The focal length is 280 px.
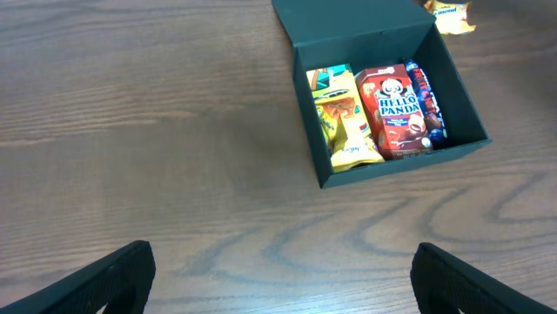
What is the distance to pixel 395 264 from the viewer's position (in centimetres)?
36.4

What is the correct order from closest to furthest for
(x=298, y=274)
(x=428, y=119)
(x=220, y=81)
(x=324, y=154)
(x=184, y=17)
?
(x=324, y=154) → (x=298, y=274) → (x=428, y=119) → (x=220, y=81) → (x=184, y=17)

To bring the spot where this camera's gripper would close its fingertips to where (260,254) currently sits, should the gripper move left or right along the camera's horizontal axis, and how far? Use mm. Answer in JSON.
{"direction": "left", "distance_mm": 25}

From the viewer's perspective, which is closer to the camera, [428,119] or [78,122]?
[428,119]

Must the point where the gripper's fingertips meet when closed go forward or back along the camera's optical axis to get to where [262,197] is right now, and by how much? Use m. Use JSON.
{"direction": "forward", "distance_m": 0.298}

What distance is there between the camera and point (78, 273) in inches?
2.70

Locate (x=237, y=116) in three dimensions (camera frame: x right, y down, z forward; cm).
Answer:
(-6.6, -6.2, 43.0)

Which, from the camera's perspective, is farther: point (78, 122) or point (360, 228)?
point (78, 122)

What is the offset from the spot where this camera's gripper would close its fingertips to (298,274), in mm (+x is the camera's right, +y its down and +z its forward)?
(24, 116, 267)

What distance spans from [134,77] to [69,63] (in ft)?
0.388

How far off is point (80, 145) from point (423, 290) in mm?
483

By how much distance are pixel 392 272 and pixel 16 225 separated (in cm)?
51.2

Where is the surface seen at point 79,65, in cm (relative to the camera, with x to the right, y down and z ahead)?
(-33.2, -15.1, 46.2)

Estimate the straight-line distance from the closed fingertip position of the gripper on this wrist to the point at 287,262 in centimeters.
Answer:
29.1

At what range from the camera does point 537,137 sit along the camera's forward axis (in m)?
0.413

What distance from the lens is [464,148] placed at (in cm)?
32.9

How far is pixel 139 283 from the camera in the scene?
0.286 feet

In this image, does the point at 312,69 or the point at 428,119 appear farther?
the point at 312,69

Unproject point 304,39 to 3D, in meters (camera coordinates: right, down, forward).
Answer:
(0.031, -0.156, 0.375)

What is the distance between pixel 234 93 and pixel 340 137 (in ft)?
0.596

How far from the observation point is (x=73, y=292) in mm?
61

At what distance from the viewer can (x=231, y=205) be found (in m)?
0.390

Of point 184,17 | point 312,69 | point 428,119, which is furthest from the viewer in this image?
point 184,17

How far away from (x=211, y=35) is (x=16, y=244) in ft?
1.361

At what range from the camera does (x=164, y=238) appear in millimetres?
378

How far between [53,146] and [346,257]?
0.456 metres

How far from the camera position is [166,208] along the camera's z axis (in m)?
0.390
